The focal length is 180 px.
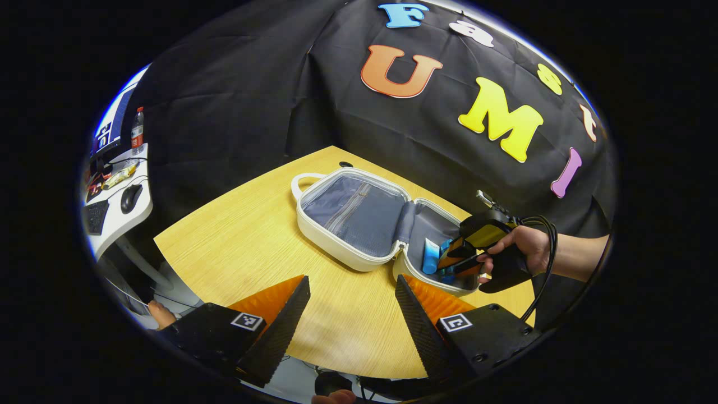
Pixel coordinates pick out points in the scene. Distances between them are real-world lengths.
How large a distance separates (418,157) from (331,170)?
0.343m

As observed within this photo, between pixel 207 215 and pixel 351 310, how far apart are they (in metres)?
0.316

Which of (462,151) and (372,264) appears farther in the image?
(462,151)

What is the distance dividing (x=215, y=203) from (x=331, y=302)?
0.297 meters

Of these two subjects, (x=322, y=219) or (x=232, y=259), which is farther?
(x=322, y=219)

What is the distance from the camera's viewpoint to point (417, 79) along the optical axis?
47.1 cm

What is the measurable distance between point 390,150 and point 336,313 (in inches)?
25.05

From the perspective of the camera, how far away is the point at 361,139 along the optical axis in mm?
679

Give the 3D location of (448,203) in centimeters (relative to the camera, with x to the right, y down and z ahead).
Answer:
(37.8, 0.0, 67.7)

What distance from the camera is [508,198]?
0.575m

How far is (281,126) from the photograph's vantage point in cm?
62.5

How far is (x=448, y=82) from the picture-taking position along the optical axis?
43.6 cm

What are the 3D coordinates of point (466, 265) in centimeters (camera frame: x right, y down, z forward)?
(18.8, 12.0, 24.9)

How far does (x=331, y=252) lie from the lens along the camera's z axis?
11.03 inches

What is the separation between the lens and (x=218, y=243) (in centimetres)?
21.8

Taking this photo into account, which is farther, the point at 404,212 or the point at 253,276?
the point at 404,212

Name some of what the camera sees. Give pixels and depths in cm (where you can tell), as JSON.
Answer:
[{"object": "tube", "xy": [431, 255], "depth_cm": 36.3}, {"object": "water bottle", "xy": [137, 130]}, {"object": "wooden table", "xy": [247, 247], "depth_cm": 24.2}, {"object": "keyboard", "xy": [95, 216]}, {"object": "white desk", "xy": [126, 216]}, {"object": "suitcase", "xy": [359, 224], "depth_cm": 32.3}]

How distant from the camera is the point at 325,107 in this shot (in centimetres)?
63.1
